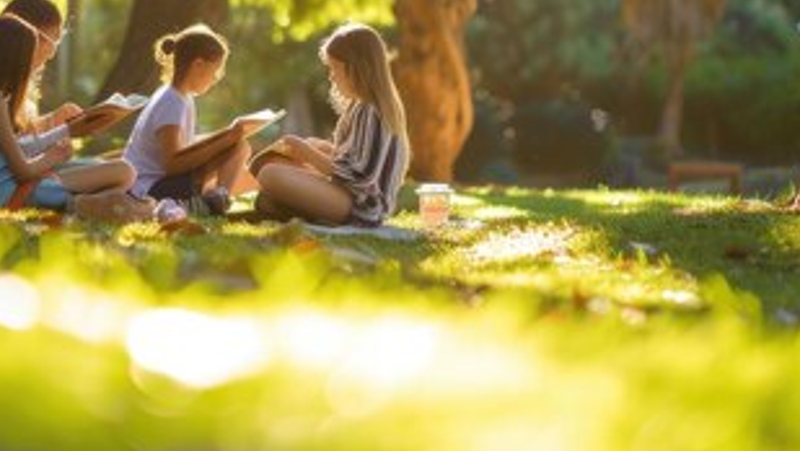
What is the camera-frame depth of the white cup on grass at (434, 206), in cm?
1205.5
